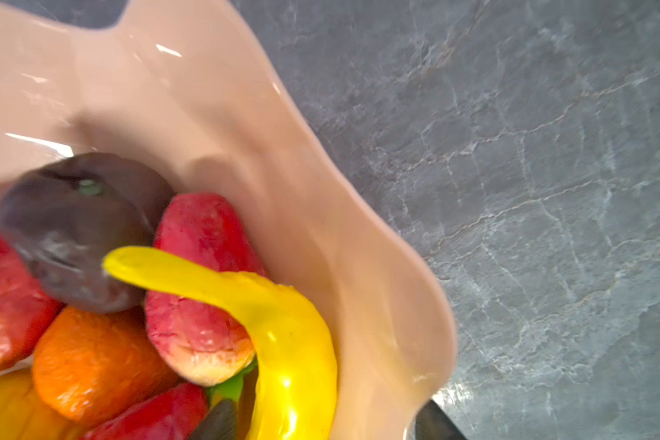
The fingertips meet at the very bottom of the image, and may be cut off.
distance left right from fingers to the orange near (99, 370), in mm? Left: 88 mm
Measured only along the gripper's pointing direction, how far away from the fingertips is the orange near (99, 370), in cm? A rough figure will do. Approximately 2 cm
